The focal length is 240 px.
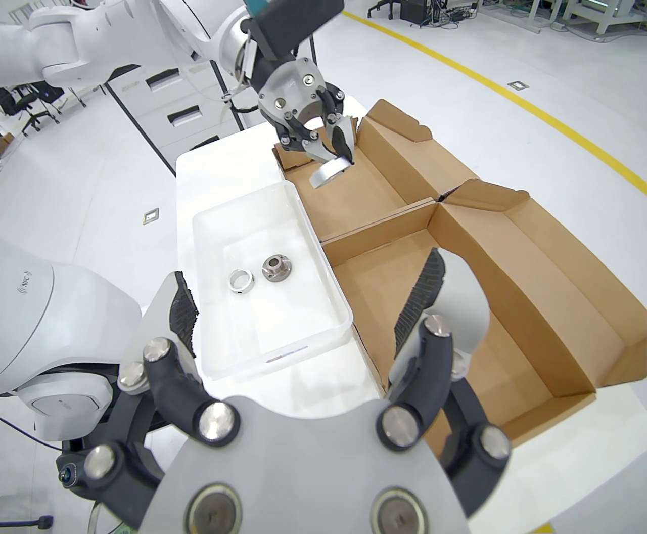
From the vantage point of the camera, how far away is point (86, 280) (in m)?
0.421

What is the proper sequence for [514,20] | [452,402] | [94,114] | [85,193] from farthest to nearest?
[94,114], [514,20], [85,193], [452,402]

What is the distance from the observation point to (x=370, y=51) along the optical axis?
257.2cm

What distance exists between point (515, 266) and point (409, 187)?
0.229 metres

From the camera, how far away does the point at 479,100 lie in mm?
1751

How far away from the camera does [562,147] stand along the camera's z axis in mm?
1349

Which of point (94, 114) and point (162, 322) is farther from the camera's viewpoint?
point (94, 114)

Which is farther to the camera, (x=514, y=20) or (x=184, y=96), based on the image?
(x=514, y=20)

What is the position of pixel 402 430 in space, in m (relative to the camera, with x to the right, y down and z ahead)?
(0.021, 0.040, 0.054)

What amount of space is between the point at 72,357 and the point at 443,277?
518mm

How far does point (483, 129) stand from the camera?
1575mm

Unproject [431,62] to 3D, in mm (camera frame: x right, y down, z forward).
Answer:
(1146, -1858, 2189)

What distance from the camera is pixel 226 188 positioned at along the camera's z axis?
0.633 m

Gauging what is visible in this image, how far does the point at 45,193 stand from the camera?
2235mm

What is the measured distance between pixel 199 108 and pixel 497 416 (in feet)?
3.965

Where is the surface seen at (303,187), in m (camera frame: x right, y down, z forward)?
(-0.023, -0.165, 0.574)

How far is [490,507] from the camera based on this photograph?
0.797 feet

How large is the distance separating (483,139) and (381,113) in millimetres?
1398

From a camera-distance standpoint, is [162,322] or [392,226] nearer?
[162,322]

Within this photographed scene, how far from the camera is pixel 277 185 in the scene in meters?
0.459

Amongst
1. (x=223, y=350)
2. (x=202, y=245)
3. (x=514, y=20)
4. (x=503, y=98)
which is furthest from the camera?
(x=514, y=20)

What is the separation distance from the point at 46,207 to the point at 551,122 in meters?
4.086

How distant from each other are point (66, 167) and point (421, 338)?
11.988 ft
